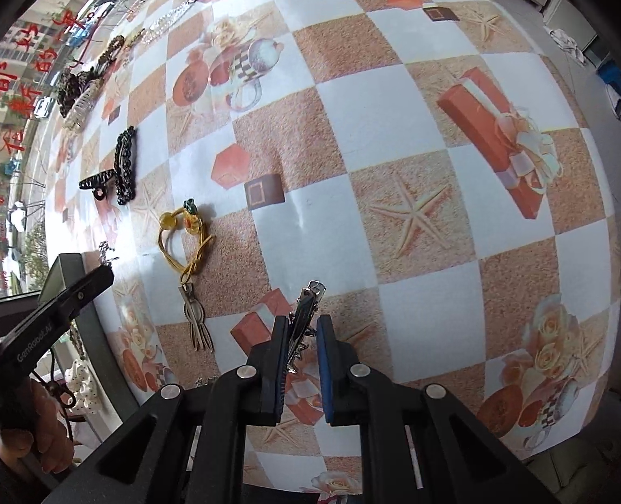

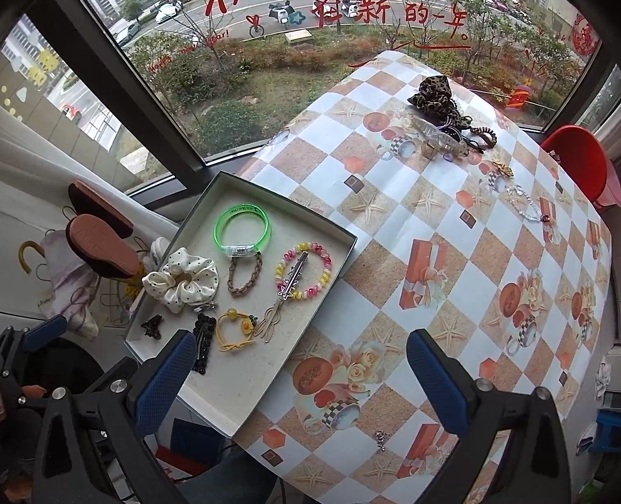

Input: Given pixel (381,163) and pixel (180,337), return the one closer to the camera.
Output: Pixel (180,337).
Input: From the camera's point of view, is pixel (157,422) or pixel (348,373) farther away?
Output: Pixel (348,373).
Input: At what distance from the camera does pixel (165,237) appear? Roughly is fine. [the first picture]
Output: About 177 millimetres.
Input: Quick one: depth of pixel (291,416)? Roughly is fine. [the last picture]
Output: About 265 millimetres.
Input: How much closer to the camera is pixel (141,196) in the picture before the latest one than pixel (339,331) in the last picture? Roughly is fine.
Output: 108 millimetres.
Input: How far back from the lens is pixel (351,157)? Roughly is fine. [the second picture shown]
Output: About 354 millimetres.
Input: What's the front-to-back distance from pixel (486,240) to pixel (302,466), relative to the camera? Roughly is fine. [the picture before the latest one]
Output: About 38 millimetres.
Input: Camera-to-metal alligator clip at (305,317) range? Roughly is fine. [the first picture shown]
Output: About 118 millimetres.
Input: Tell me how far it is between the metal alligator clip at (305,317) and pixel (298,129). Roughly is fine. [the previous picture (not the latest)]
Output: About 113 millimetres.
